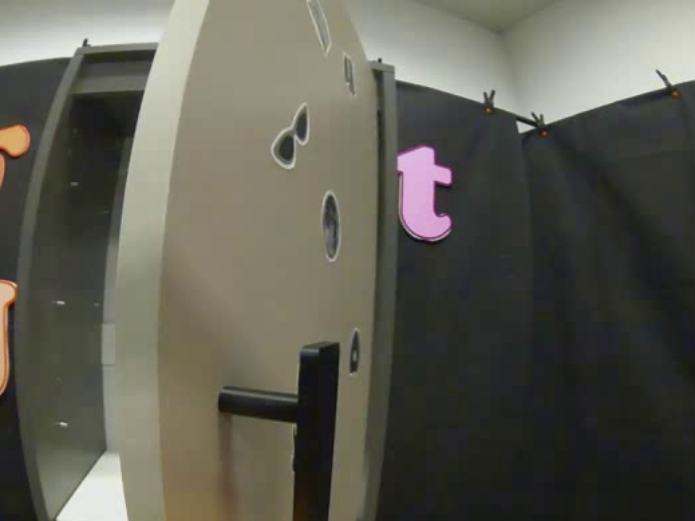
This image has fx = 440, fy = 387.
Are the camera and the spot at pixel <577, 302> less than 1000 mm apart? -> Yes.
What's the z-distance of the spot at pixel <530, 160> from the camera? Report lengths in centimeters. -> That's 56.3 cm.
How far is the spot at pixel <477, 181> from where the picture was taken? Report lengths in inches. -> Roughly 19.9 in from the viewpoint.
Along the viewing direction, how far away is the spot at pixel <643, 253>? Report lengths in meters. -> Roughly 0.385 m from the viewpoint.
